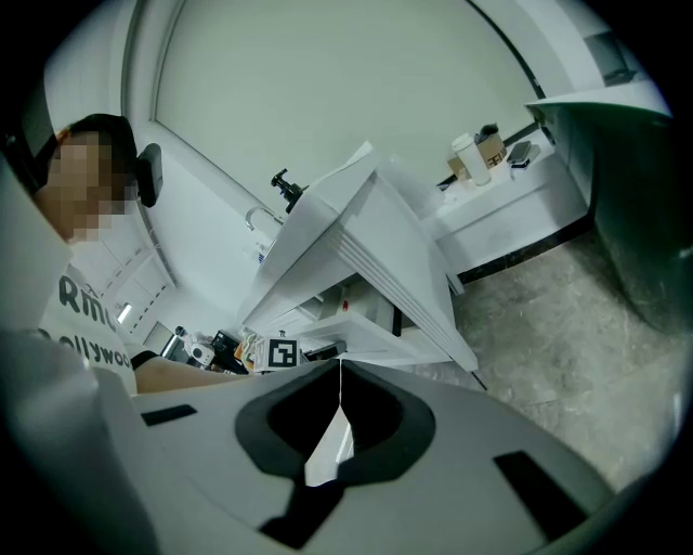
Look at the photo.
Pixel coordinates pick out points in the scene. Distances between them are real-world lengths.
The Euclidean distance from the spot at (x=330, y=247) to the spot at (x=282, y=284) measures 19.1 cm.
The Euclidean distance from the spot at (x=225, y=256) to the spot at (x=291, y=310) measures 125.6 cm.
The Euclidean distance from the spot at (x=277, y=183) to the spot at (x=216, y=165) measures 104.5 cm.
